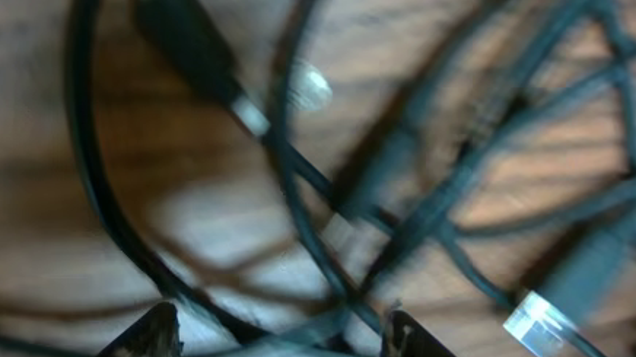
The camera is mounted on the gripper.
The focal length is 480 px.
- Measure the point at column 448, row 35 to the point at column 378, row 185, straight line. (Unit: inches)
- 1.5 inches.
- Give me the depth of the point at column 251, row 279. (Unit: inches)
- 4.6 inches.
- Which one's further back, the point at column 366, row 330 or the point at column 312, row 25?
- The point at column 366, row 330.
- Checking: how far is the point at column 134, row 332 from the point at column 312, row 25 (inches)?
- 2.7 inches.
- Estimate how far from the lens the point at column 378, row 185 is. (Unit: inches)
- 4.6 inches.
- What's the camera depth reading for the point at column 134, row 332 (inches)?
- 3.1 inches.
